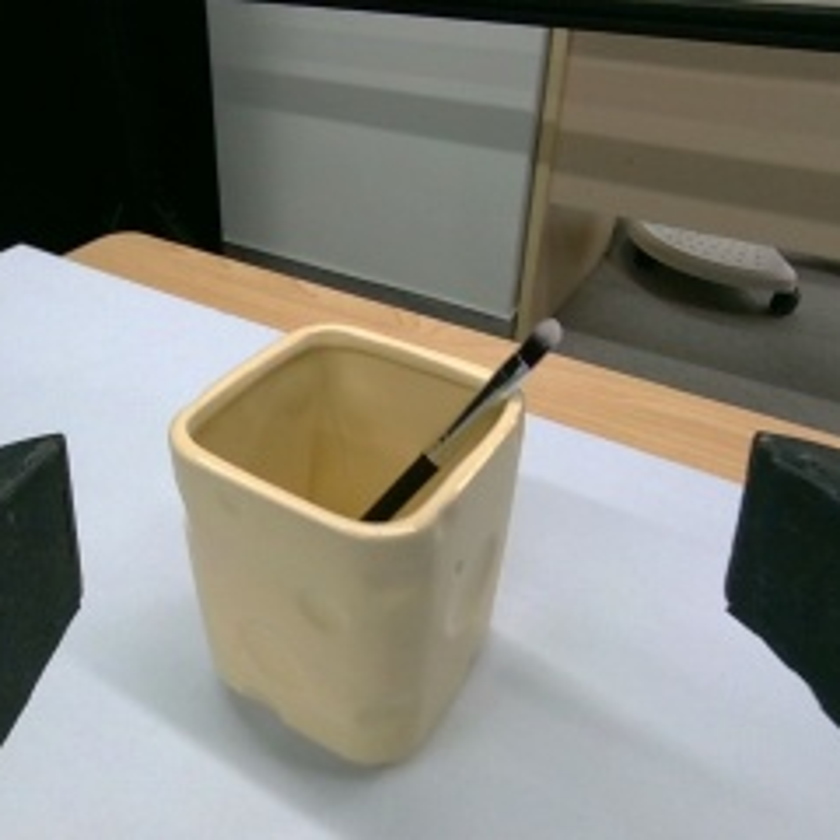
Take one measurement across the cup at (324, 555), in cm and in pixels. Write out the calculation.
True span ≈ 12.7 cm
Opposite edges: (290, 727), (369, 332)
Span in pixels = √((369 - 290)² + (727 - 332)²) = 403 px
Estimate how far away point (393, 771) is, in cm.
24.1
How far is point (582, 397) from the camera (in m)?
0.44
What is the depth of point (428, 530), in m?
0.18
